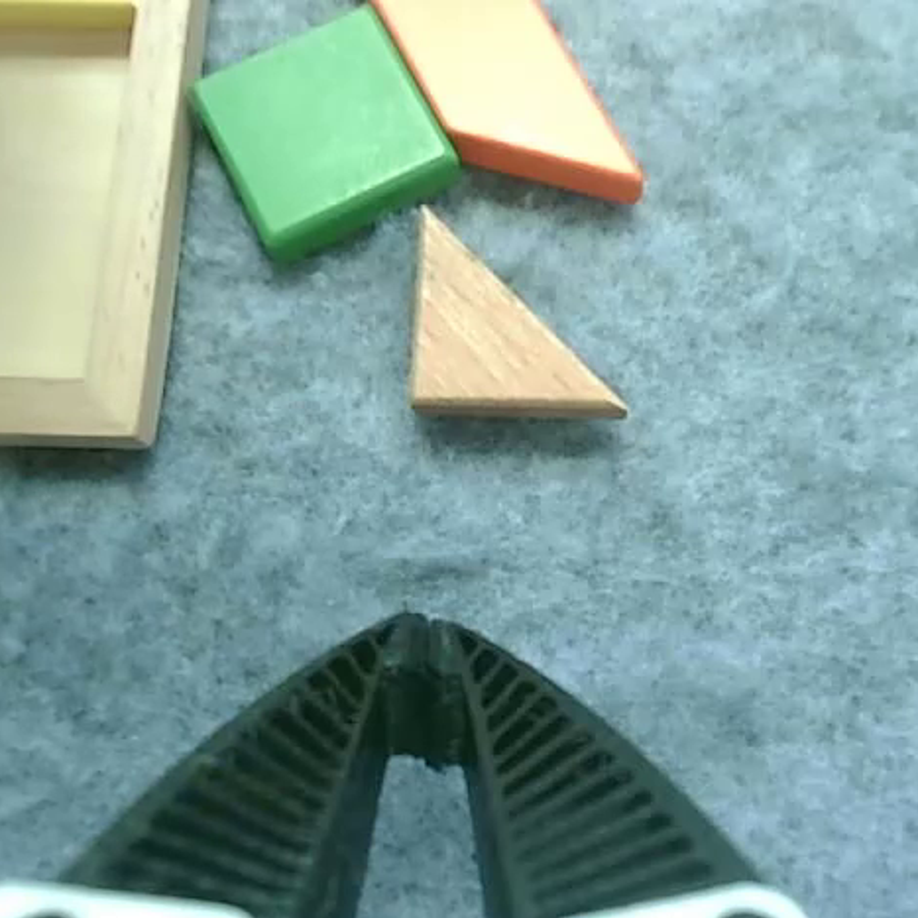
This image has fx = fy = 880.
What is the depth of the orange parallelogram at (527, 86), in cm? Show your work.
Physical span ≈ 2.6 cm
Edge pixels: (448, 134), (572, 59)
Span in the image = √((572 − 448)² + (134 − 59)²) = 145 px
Distance from the camera = focal length × physical span ÷ span in the image = 880 × 2.6 ÷ 145 = 15.8 cm
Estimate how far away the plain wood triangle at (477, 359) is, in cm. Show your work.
Physical span ≈ 2.4 cm
Edge pixels: (426, 411), (528, 308)
Span in the image = √((528 − 426)² + (411 − 308)²) = 145 px
Distance from the camera = focal length × physical span ÷ span in the image = 880 × 2.4 ÷ 145 = 14.6 cm
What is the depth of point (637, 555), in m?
0.147
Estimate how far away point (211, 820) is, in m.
0.086
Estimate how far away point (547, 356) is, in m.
0.143
